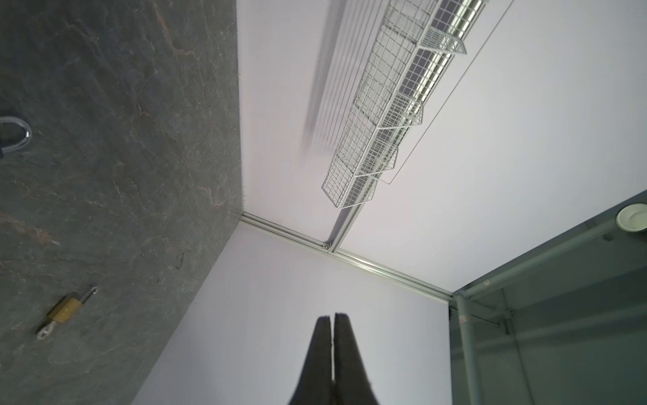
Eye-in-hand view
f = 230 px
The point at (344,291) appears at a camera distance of 90.2 cm.
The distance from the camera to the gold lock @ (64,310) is 27.4 cm.
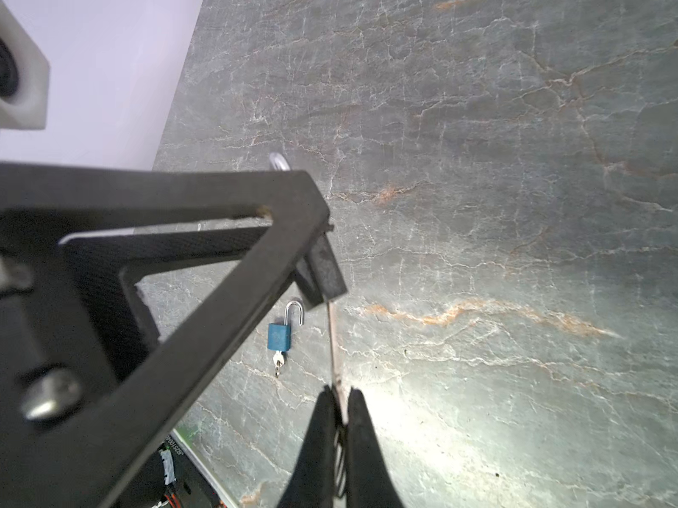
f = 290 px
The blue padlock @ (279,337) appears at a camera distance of 29.9 cm.
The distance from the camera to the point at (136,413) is 4.9 cm.
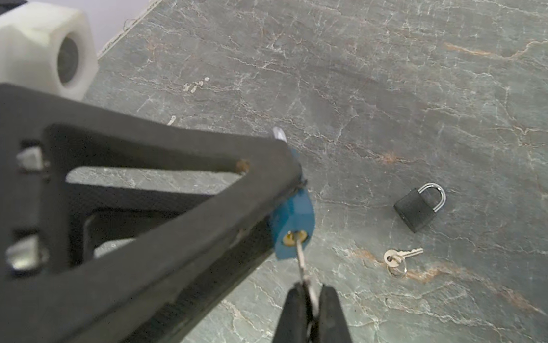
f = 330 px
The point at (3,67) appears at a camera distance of 12.2 cm.
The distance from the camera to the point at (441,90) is 37.0 cm.
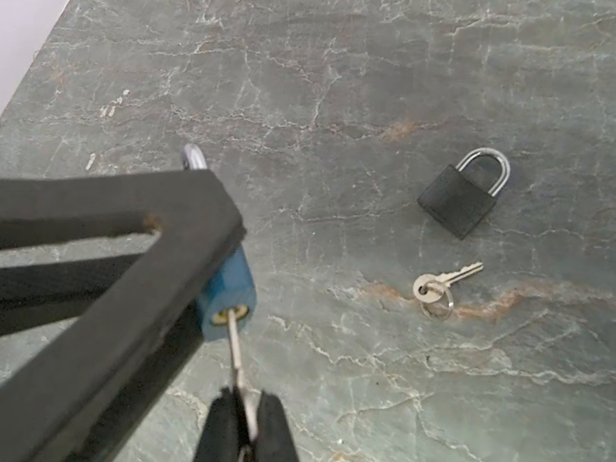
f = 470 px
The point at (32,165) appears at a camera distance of 42.6 cm.
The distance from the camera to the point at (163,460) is 31.2 cm.
